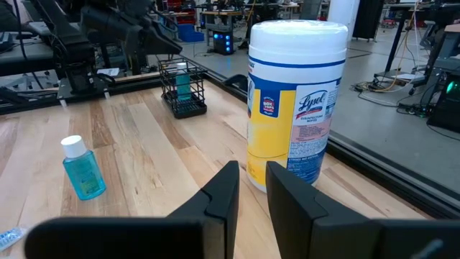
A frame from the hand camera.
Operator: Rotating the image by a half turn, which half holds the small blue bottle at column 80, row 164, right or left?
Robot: right
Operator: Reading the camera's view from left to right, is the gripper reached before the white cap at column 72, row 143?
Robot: no
